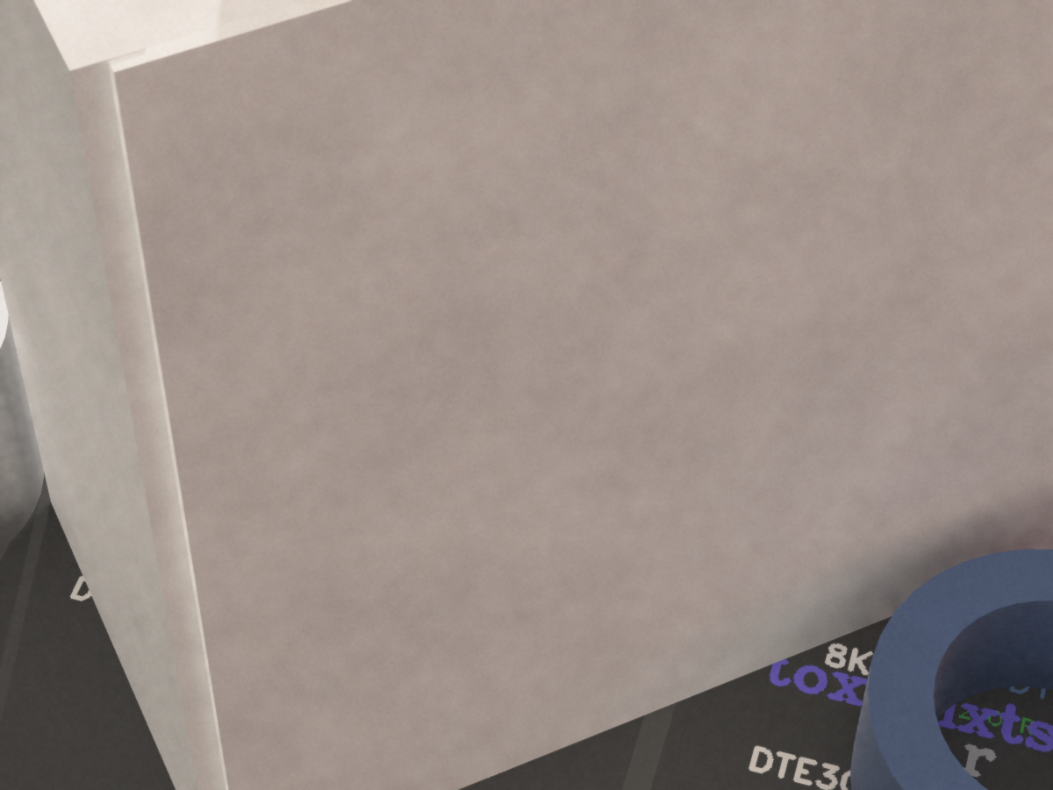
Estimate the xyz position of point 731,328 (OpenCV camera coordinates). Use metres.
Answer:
(0.054, -0.017, 0.662)

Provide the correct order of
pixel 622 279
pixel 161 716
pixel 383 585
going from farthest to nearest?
pixel 161 716, pixel 383 585, pixel 622 279

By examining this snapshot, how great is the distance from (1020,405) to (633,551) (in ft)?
0.428

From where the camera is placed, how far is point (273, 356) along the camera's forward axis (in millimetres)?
588

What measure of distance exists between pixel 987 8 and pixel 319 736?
279mm

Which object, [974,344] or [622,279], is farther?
[974,344]

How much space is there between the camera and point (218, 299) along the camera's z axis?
56.6 centimetres

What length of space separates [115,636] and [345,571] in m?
0.156

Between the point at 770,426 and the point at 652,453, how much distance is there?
0.125ft

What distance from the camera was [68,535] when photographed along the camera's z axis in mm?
829

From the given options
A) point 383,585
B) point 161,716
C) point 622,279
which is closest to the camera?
point 622,279

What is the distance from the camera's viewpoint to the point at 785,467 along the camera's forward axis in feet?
2.376

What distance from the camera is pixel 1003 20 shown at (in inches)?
24.29

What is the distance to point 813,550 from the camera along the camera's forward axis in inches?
30.18

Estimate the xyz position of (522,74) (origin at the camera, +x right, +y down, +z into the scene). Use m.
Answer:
(-0.001, -0.071, 0.555)

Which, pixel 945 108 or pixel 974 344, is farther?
pixel 974 344

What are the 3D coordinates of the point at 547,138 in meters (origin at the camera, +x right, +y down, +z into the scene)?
(0.005, -0.059, 0.575)

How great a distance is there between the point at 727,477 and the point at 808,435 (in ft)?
0.086

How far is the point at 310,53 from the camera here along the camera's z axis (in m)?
0.523

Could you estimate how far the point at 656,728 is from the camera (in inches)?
31.21

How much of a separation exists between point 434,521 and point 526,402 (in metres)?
0.045

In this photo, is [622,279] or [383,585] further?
[383,585]

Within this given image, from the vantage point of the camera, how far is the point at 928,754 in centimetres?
73.2
